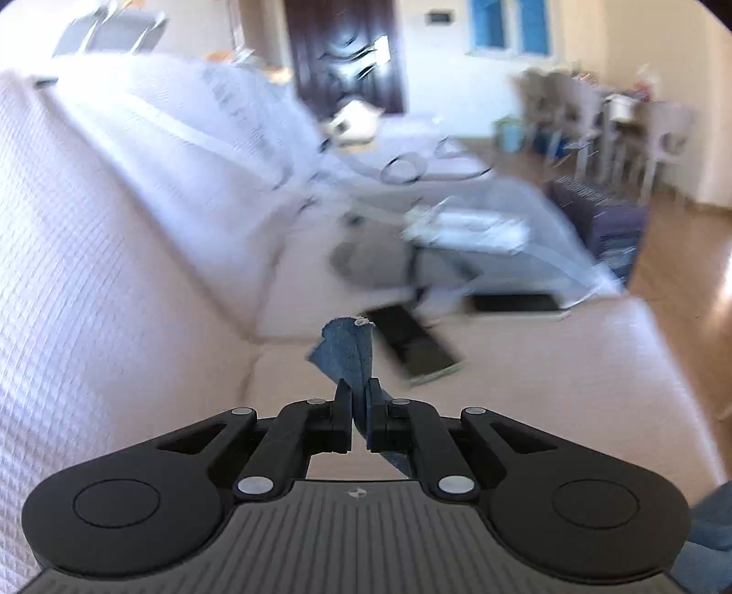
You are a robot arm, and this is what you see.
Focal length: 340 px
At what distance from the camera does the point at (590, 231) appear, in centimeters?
Estimated at 71.0 cm.

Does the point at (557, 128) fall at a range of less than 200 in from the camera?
Yes.

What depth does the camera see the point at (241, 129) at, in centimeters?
Approximately 63.1 cm.

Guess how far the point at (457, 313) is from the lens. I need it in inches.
Maybe 18.2 in.

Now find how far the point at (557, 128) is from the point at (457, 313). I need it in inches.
104.3 in or so.

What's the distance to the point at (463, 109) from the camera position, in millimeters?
Maybe 2742 mm.

